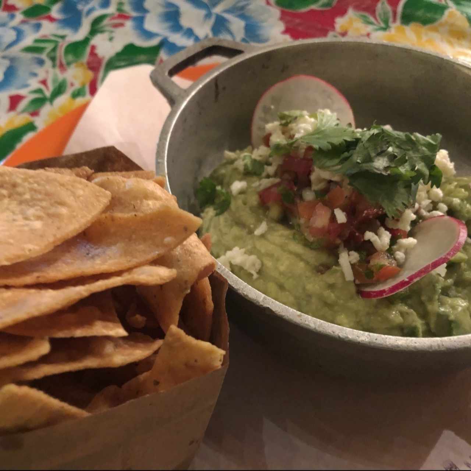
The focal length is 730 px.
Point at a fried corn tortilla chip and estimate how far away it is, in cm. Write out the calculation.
Location: (165, 369)
Endpoints: (87, 410), (213, 345)
Apparent size = √((213 - 87)² + (410 - 345)²) = 142 px
Actual size ≈ 3.9 cm
Depth = focal length × actual size / apparent size = 730 × 3.9 / 142 = 20.0 cm
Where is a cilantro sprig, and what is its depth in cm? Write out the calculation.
Location: (374, 160)
Endpoints: (272, 146), (440, 180)
Apparent size = √((440 - 272)² + (180 - 146)²) = 171 px
Actual size ≈ 5.9 cm
Depth = focal length × actual size / apparent size = 730 × 5.9 / 171 = 25.2 cm
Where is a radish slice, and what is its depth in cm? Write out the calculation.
Location: (424, 254)
Endpoints: (370, 297), (461, 221)
Apparent size = √((461 - 370)² + (297 - 221)²) = 119 px
Actual size ≈ 4.0 cm
Depth = focal length × actual size / apparent size = 730 × 4.0 / 119 = 24.5 cm
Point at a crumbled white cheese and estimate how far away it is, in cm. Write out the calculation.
Location: (241, 261)
Endpoints: (219, 257), (261, 267)
Apparent size = √((261 - 219)² + (267 - 257)²) = 43 px
Actual size ≈ 1.5 cm
Depth = focal length × actual size / apparent size = 730 × 1.5 / 43 = 25.5 cm
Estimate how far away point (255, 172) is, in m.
0.287
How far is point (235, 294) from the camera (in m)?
0.231
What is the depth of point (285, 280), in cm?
24.8
